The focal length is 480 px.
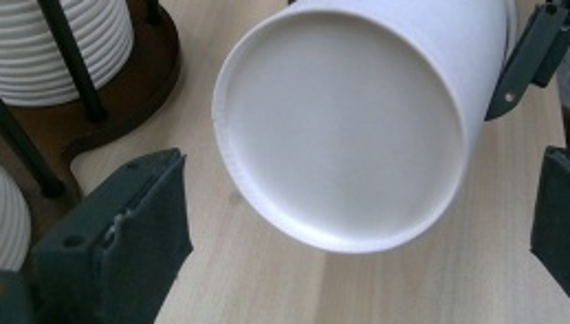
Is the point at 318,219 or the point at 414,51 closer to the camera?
the point at 414,51

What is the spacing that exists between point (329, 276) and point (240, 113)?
0.344 ft

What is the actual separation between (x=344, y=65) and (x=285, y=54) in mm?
12

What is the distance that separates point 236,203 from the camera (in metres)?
0.206

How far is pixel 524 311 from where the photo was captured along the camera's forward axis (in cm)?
18.6

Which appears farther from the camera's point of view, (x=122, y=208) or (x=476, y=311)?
(x=476, y=311)

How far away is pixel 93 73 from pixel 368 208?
15.5 cm

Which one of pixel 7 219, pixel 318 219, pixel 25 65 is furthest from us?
pixel 25 65

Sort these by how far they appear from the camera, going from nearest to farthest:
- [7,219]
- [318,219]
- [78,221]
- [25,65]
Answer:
[78,221], [318,219], [7,219], [25,65]

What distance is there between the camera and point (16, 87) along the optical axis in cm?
20.1

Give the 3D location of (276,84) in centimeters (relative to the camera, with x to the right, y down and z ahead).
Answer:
(-0.2, -1.6, 9.9)

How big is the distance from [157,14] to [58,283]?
0.658 ft

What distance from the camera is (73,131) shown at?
20.8 centimetres

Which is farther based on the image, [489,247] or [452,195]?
[489,247]

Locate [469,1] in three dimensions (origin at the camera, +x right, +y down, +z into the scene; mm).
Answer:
(46, -40, 113)

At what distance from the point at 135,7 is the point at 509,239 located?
0.214m

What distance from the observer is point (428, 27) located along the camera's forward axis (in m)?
0.089

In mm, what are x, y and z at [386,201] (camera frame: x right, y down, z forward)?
(22, 8, 102)

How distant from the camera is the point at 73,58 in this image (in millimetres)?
179

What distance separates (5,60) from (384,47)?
163 millimetres

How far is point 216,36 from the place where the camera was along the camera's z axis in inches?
10.23

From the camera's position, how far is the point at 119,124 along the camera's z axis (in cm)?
21.3

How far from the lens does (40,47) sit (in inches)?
7.37
